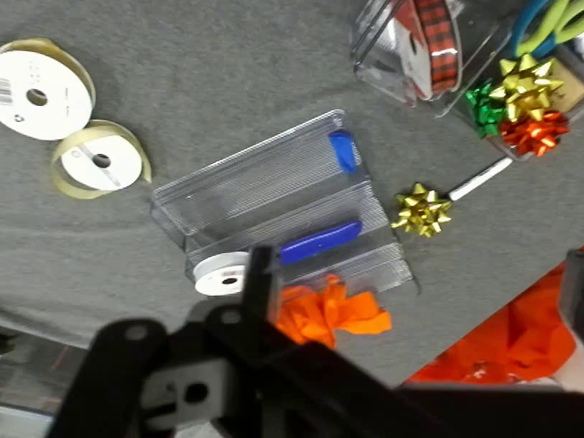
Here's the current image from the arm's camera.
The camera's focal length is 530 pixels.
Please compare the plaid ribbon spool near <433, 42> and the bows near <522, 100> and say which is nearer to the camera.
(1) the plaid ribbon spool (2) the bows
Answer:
(1)
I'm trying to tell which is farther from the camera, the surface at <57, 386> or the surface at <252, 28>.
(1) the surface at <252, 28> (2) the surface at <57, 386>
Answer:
(2)
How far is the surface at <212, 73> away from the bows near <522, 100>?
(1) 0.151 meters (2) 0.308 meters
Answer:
(2)
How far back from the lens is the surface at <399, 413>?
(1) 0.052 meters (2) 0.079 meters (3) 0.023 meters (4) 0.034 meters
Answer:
(2)
